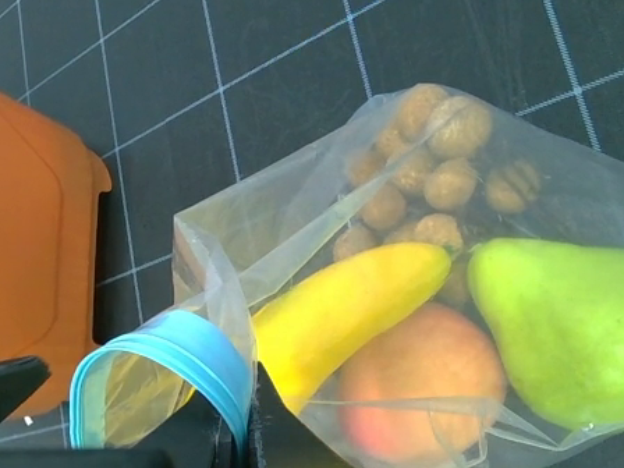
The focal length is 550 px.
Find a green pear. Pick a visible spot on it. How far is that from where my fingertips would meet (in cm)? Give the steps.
Where the fingertips would meet: at (236, 377), depth ≈ 14.9 cm
Green pear: at (580, 328), depth ≈ 24.3 cm
Ahead = object depth - fingertip depth = 24.3 - 14.9 = 9.4 cm
Right of the fingertips ≈ 15.2 cm
Down from the fingertips ≈ -1.0 cm
Straight-line distance = √(ahead² + right² + down²) = √(9.4² + 15.2² + (-1.0)²) = 17.9 cm
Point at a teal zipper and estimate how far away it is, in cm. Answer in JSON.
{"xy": [205, 361], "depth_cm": 10.1}
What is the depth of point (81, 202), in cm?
41.8
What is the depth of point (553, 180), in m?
0.28
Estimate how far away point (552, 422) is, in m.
0.27
